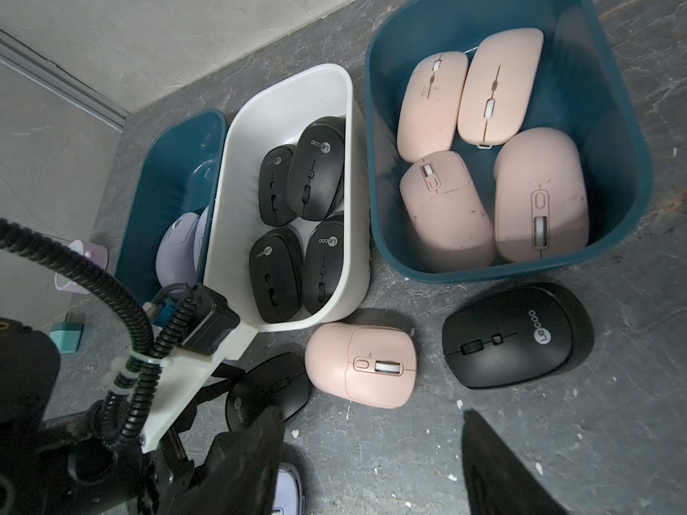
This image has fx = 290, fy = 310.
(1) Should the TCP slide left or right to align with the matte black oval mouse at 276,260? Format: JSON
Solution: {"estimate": "left"}
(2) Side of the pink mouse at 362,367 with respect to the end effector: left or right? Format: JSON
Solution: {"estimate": "left"}
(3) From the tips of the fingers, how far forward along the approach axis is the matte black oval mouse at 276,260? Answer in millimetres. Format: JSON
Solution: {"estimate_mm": 199}
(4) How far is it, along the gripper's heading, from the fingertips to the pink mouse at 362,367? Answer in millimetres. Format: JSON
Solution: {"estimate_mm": 104}
